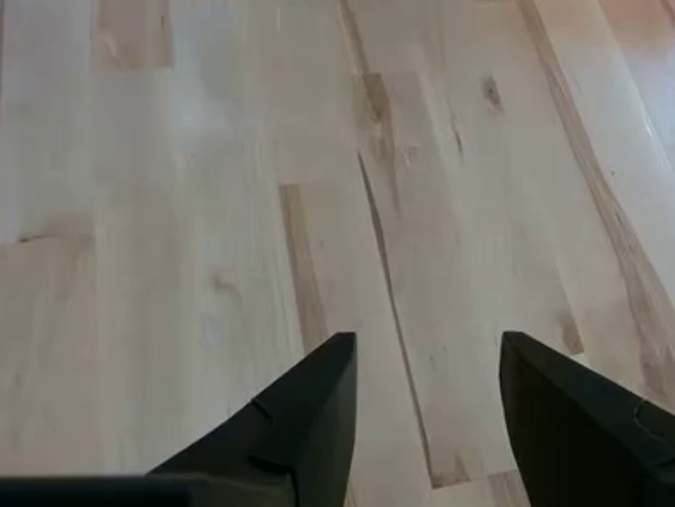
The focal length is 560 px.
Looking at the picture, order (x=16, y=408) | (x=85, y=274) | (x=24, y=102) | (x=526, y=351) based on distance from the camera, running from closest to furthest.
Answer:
(x=526, y=351), (x=16, y=408), (x=85, y=274), (x=24, y=102)

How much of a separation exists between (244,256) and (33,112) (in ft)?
0.441

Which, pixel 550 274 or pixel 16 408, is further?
pixel 550 274

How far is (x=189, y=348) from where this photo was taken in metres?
0.254

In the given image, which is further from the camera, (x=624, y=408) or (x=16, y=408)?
(x=16, y=408)

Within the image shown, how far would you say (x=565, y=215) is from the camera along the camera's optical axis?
0.941 feet

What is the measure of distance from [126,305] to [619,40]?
32.2 centimetres

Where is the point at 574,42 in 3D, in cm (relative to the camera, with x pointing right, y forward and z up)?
(14.6, 33.4, 13.0)

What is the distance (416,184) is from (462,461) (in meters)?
0.138

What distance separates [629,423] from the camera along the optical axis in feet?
0.216

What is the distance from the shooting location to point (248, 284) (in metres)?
0.267

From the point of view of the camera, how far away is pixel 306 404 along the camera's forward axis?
0.075m

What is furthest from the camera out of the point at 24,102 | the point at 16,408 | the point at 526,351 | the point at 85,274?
the point at 24,102

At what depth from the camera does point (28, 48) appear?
31.5cm

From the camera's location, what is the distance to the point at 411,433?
0.792 ft

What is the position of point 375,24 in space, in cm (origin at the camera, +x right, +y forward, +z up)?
(2.3, 33.3, 13.5)

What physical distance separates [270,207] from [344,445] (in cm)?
20.6

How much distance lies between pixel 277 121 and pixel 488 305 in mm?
146

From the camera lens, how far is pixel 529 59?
32.7 cm

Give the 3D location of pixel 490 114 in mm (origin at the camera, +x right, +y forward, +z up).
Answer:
(86, 311, 78)

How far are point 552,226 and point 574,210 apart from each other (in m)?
0.017

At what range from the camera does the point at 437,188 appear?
29.0cm
